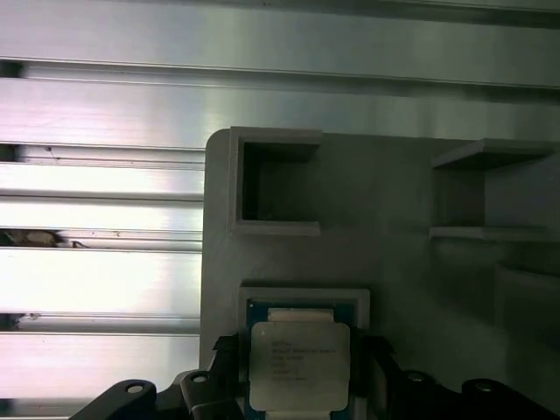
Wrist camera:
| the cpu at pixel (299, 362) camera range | 14.6cm. |
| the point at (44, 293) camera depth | 16.2cm. |
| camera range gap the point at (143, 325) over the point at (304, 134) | 3.9cm. |
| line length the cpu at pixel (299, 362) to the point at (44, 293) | 12.4cm. |
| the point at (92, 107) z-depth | 16.3cm. |
